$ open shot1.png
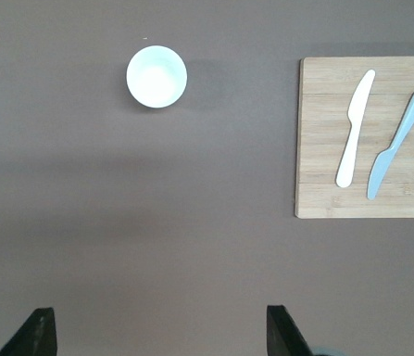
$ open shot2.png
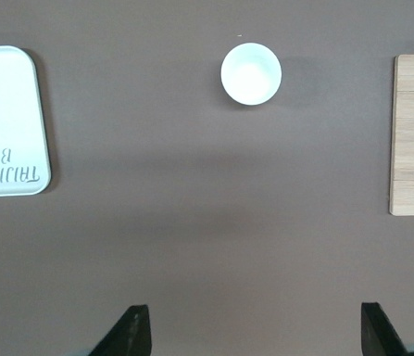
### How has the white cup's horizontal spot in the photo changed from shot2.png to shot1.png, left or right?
left

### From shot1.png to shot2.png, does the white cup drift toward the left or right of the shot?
right

